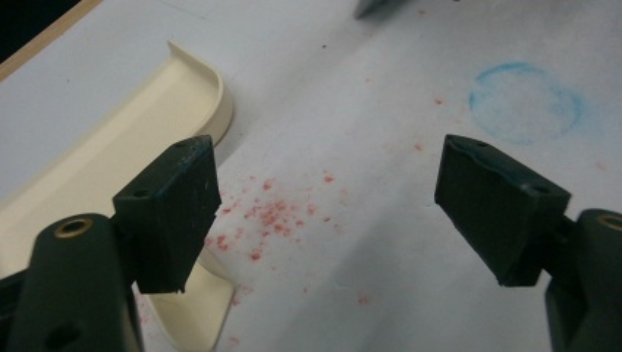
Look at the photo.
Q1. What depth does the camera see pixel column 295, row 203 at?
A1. approximately 6.2 in

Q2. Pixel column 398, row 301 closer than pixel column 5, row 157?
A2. yes

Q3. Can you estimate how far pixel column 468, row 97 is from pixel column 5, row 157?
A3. approximately 12.7 in

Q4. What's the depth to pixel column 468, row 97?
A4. approximately 6.3 in

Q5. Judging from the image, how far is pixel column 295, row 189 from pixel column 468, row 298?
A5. approximately 3.5 in

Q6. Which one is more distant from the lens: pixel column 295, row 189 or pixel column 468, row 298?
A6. pixel column 295, row 189

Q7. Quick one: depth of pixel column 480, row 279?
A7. approximately 4.7 in

